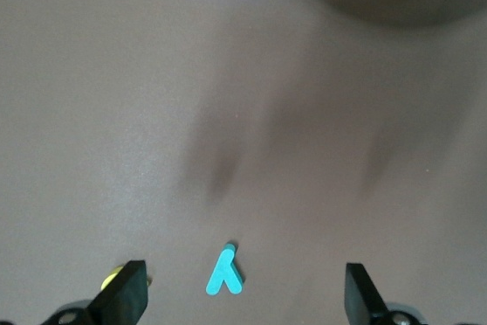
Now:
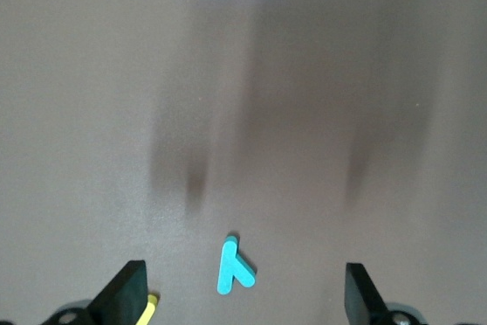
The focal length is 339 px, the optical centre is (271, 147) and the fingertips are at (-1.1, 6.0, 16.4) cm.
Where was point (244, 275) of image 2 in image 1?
[234, 281]
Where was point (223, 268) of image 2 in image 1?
[216, 271]
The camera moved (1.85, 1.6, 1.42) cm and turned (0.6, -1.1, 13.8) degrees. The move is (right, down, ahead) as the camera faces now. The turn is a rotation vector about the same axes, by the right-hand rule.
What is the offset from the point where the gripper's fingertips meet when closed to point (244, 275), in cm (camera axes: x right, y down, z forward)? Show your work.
In image 1: (234, 281)
Lens distortion: small
Corrected for the turn = (234, 281) rotated by (-0.6, 1.1, -13.8) degrees = (274, 289)
Shift in x = 274 - 244 = 30 px
Pixels from centre = 274 - 271 = 3 px
Depth = (focal length * move right - pixels from centre * move ahead) / shift = (339 * 1.85 - 3 * 1.42) / 30 = (627.15 - 4.26) / 30 = 622.89 / 30 = 20.8 cm
Right of the camera = (x - centre x) * depth / focal length = (244 - 271) * 20.8 / 339 = -1.7 cm
Down from the camera = (y - centre y) * depth / focal length = (275 - 147) * 20.8 / 339 = 7.9 cm
Offset = (right, down, depth) - fingertips = (-1.7, 7.9, 20.8) - (-1.1, 6.0, 16.4) = (-0.6, 1.9, 4.4) cm
Between the fingers? no
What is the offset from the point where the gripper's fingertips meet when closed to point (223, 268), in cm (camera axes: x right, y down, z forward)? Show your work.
In image 1: (216, 271)
Lens distortion: small
Corrected for the turn = (216, 271) rotated by (-0.6, 1.1, -13.8) degrees = (254, 284)
Shift in x = 254 - 223 = 31 px
Pixels from centre = 254 - 271 = -17 px
Depth = (focal length * move right - pixels from centre * move ahead) / shift = (339 * 1.85 - (-17) * 1.42) / 31 = (627.15 - (-24.14)) / 31 = 651.29 / 31 = 21.0 cm
Right of the camera = (x - centre x) * depth / focal length = (223 - 271) * 21.0 / 339 = -3.0 cm
Down from the camera = (y - centre y) * depth / focal length = (268 - 147) * 21.0 / 339 = 7.5 cm
Offset = (right, down, depth) - fingertips = (-3.0, 7.5, 21.0) - (-1.1, 6.0, 16.4) = (-1.9, 1.5, 4.6) cm
Between the fingers? no
